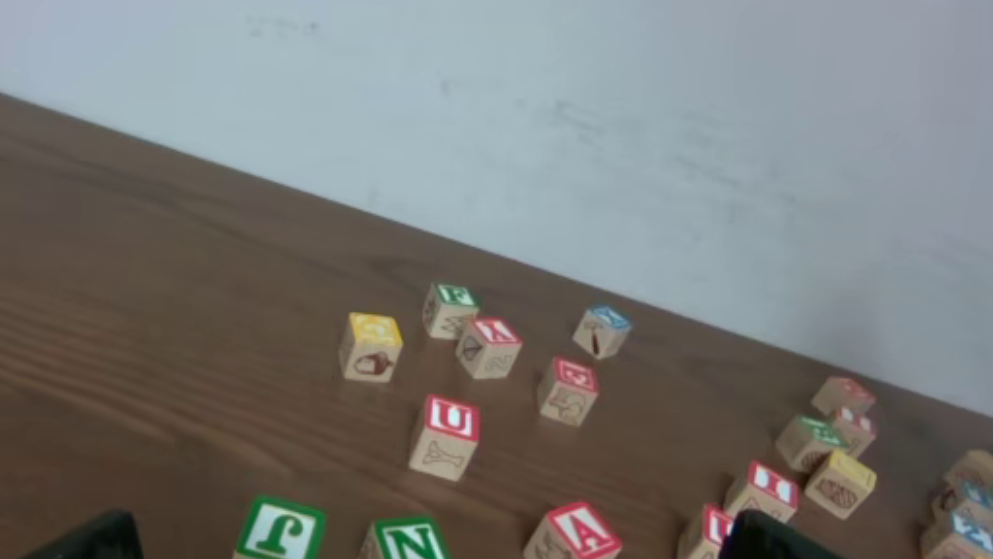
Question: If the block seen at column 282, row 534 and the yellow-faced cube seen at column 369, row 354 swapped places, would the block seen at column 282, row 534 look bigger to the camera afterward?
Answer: No

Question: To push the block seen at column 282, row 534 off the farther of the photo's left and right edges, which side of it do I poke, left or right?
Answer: Left

